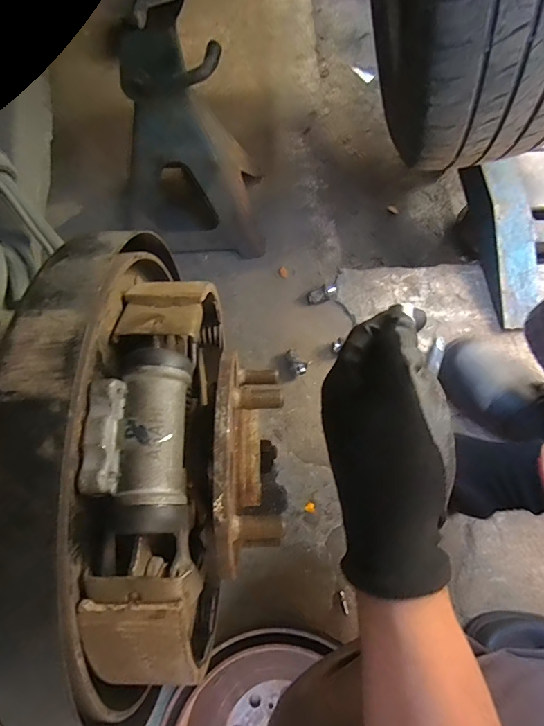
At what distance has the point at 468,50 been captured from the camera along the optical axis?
0.366 meters

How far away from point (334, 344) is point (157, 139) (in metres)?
0.408

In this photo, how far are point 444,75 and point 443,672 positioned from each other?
1.557ft

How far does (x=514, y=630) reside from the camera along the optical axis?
1.585 ft

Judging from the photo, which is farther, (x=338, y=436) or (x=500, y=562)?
(x=500, y=562)

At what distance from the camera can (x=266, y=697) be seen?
499 mm

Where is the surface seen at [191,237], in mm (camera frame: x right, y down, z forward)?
(-145, -224, 731)

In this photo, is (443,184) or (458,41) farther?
(443,184)

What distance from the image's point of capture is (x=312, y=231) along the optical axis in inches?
31.14

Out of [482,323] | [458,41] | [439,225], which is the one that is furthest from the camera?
[439,225]

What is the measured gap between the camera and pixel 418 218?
2.894ft

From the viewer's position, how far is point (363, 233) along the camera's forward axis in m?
0.849

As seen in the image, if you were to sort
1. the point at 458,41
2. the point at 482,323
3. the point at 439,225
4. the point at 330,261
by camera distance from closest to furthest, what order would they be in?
the point at 458,41 → the point at 482,323 → the point at 330,261 → the point at 439,225

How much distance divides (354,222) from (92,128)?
1.938 ft

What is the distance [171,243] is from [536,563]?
738 mm

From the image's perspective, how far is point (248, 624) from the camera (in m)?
0.499

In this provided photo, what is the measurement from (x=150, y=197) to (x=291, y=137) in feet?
1.254

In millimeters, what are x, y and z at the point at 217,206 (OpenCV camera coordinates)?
(-91, -262, 684)

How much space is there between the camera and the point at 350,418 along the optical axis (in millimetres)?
231

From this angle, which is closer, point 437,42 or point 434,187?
point 437,42

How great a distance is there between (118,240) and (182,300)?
41 mm

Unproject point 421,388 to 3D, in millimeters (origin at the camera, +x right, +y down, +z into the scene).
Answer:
(76, 13, 206)

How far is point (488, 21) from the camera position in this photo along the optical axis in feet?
1.131
